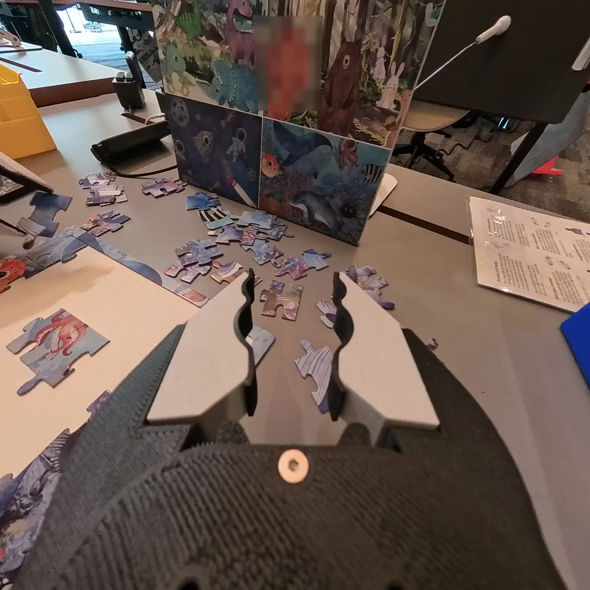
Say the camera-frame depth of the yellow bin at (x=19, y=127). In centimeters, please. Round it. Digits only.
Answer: 39
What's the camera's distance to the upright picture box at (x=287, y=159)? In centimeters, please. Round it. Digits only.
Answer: 30
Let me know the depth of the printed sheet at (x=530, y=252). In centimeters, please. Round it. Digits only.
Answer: 33
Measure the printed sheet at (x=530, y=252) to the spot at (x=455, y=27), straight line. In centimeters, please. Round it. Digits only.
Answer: 27
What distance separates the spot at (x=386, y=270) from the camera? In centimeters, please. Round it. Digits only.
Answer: 29
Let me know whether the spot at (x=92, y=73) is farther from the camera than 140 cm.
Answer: No.
